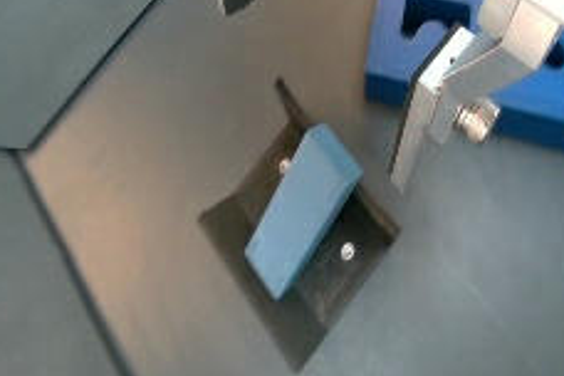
- What does the block @ (x=320, y=176) measure across in millimetres?
- 45 mm.
- How far away does the block @ (x=320, y=176) sit from the point where this was shot in millimetres?
- 262 mm.
